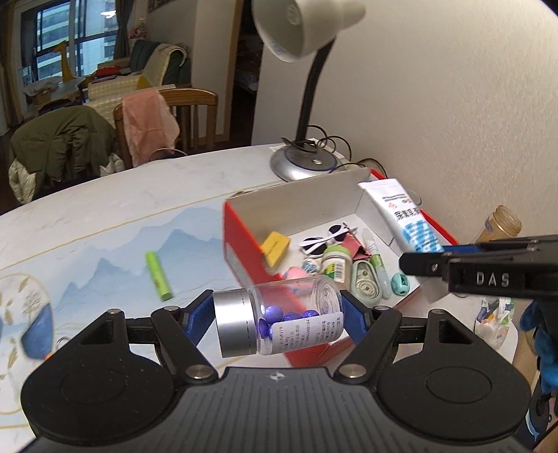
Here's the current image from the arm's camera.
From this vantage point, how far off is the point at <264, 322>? As far as I can tell, the point at <264, 322> is 11.8 centimeters from the camera.
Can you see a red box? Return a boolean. True
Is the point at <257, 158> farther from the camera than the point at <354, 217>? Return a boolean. True
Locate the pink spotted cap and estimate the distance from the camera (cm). I can't find the pink spotted cap in this picture.
